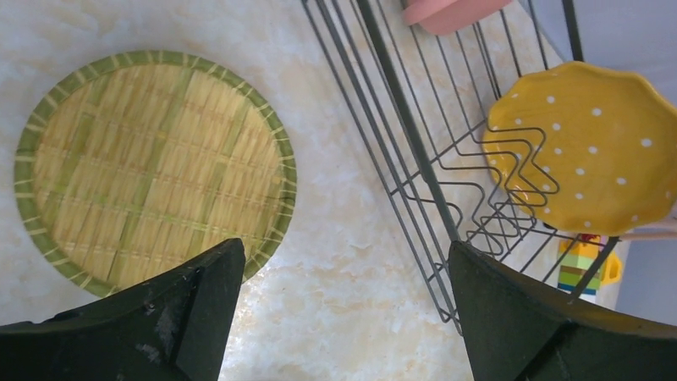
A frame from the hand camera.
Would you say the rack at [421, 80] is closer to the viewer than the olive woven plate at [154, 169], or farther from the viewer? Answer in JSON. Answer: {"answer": "farther"}
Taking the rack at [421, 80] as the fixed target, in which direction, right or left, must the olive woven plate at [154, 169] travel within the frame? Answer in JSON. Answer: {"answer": "right"}
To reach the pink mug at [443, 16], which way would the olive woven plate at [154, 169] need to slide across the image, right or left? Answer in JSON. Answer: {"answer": "right"}
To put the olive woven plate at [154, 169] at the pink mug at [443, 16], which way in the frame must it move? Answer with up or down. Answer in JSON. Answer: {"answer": "up"}
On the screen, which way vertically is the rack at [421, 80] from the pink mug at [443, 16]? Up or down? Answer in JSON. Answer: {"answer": "down"}
